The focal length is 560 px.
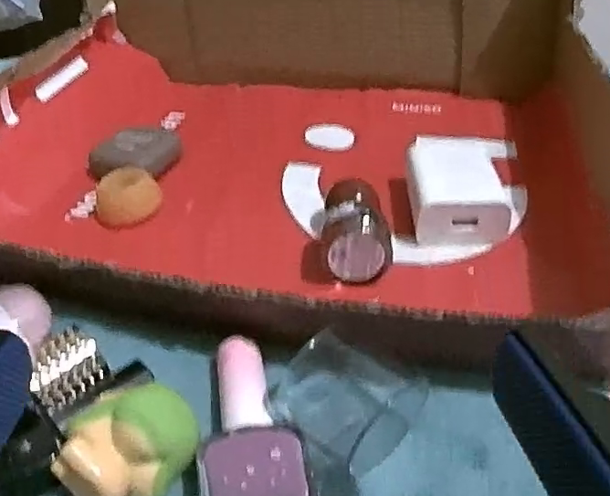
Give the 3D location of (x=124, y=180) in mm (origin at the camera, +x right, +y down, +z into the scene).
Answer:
(-97, -35, 289)

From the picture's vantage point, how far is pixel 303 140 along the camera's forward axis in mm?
356

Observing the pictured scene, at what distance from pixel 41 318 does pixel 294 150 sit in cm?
19.5

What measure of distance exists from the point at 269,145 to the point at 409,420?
0.705 feet

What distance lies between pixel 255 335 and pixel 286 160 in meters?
0.147

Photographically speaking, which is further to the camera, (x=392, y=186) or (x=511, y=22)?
(x=511, y=22)

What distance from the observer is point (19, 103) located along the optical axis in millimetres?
335

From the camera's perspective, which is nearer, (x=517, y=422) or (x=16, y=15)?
(x=517, y=422)

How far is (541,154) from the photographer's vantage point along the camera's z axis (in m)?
0.317

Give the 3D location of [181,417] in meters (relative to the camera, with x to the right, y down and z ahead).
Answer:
(-0.037, 0.053, 0.164)

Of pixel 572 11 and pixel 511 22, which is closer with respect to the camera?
pixel 572 11

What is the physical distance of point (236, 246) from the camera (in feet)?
0.889

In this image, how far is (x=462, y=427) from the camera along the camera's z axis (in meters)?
0.188

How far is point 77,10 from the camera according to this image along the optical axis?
1.523 metres

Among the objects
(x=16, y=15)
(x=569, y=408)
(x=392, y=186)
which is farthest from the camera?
(x=16, y=15)

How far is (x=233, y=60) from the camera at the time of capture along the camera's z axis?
426mm

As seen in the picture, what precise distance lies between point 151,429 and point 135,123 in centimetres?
29.0

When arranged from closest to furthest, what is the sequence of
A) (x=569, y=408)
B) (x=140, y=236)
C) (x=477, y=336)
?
(x=569, y=408) → (x=477, y=336) → (x=140, y=236)

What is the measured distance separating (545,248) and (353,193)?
0.320 feet

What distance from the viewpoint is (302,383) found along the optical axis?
0.571 ft

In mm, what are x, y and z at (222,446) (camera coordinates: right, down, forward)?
(-25, 62, 166)

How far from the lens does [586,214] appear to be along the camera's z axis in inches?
9.63

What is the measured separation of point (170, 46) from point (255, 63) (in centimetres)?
7.5
